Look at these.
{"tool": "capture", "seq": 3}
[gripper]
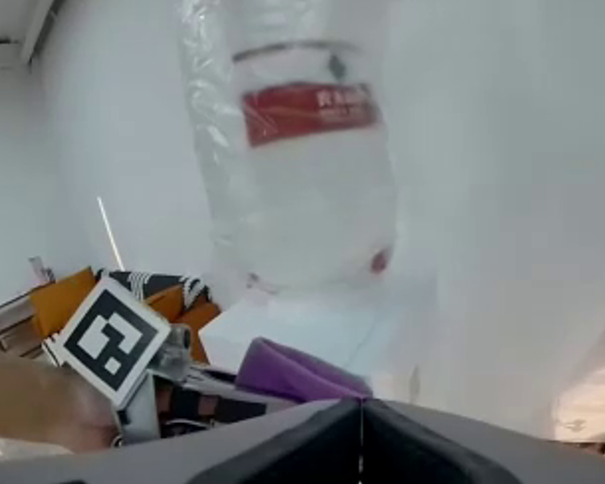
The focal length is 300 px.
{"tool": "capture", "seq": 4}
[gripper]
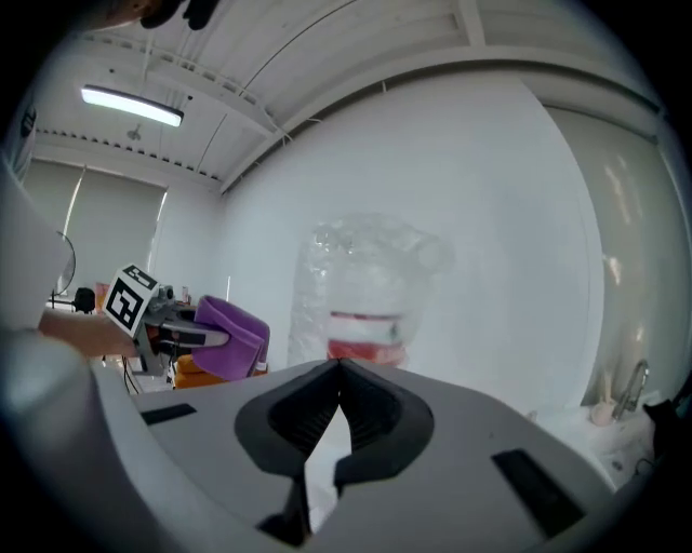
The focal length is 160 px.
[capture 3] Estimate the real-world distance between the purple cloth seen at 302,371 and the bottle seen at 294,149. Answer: I get 21.9 centimetres.
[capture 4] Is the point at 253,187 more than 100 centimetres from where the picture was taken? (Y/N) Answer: Y
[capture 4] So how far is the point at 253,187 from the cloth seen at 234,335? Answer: ~204.9 centimetres
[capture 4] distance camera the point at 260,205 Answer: That's 146.0 centimetres.
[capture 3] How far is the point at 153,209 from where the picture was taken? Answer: Maybe 146.6 centimetres.
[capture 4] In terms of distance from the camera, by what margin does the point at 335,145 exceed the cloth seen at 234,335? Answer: Close to 74.0 centimetres.
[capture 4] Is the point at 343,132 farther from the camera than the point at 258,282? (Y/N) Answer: N
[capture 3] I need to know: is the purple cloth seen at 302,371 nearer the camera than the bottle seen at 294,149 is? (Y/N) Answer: Y
